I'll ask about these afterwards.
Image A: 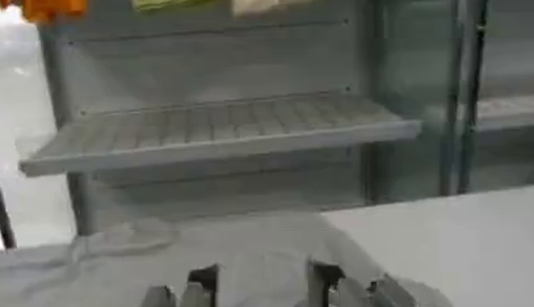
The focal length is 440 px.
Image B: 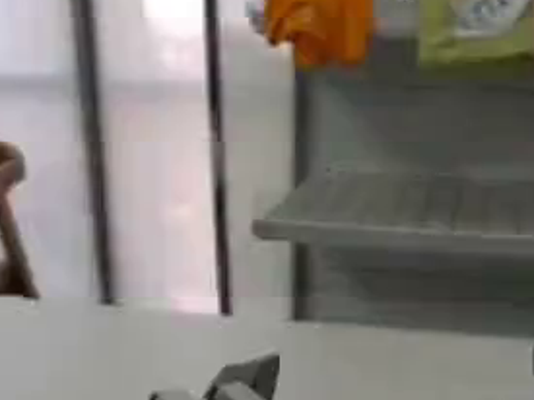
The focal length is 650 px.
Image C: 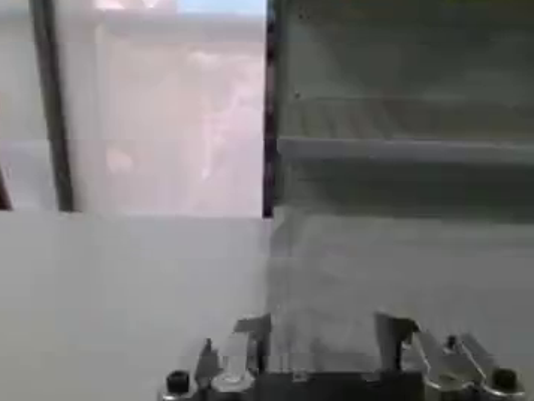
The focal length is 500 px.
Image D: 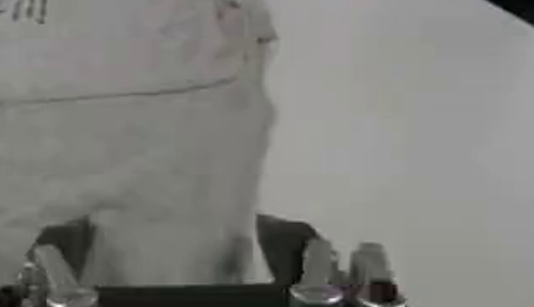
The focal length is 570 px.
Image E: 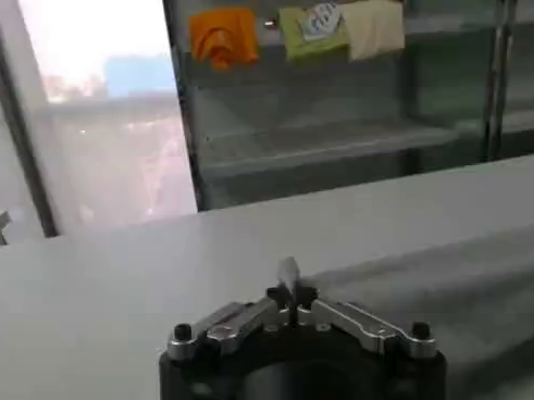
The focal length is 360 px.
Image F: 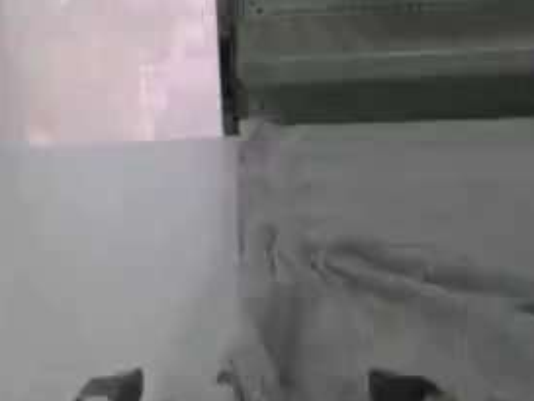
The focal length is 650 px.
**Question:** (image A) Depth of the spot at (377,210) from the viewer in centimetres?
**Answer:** 45.9cm

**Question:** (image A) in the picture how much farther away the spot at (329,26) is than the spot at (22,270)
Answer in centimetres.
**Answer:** 92.7cm

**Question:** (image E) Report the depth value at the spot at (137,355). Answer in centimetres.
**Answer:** 28.0cm

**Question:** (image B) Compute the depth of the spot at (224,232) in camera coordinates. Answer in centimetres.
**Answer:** 110.9cm

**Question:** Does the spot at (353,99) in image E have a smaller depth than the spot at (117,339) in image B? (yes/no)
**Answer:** no

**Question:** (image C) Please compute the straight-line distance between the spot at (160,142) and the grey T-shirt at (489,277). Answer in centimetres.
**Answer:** 138.6cm

